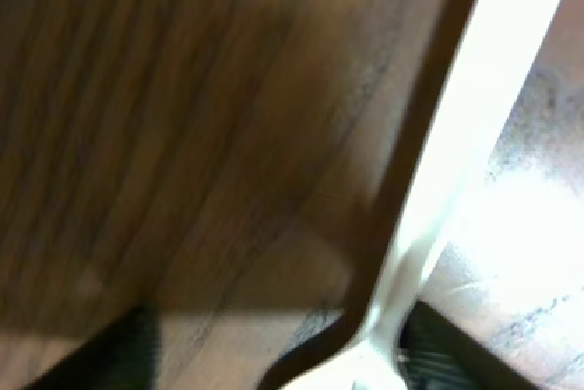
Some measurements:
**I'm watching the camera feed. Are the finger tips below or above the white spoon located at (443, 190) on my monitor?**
Below.

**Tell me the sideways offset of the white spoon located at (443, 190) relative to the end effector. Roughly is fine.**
3 cm right.

